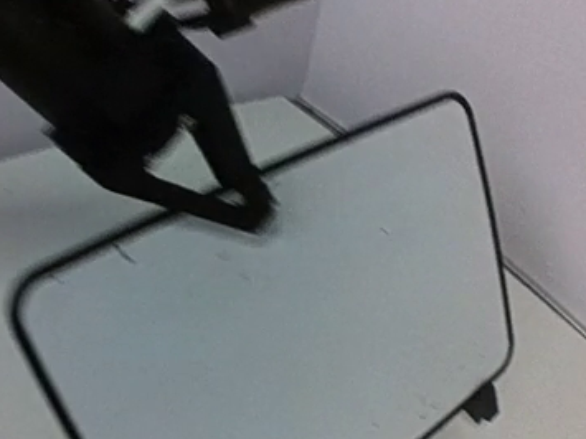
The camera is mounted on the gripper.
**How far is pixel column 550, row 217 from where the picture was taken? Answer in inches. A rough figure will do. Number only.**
23

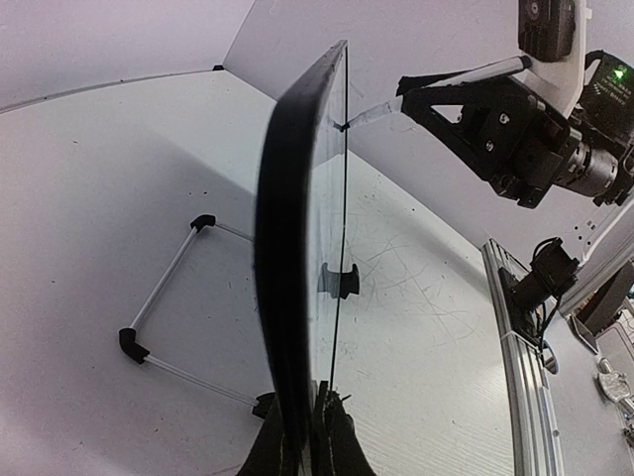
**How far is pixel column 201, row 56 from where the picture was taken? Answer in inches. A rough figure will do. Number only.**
25

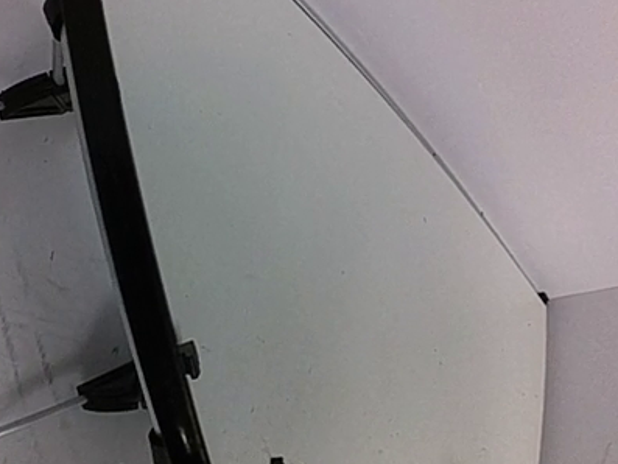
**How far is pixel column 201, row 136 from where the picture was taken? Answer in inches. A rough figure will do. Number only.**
14

